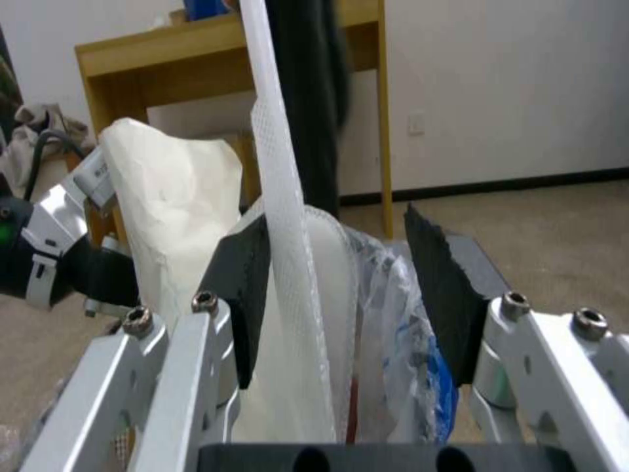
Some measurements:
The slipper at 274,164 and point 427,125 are one hundred eighty-one centimetres apart.
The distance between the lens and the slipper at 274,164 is twelve centimetres.
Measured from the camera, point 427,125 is one hundred seventy-six centimetres away.
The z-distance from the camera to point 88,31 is one hundred seventy-five centimetres.
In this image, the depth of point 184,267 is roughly nineteen centimetres.
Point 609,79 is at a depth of one hundred sixty centimetres.
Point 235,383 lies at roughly nine centimetres from the camera.
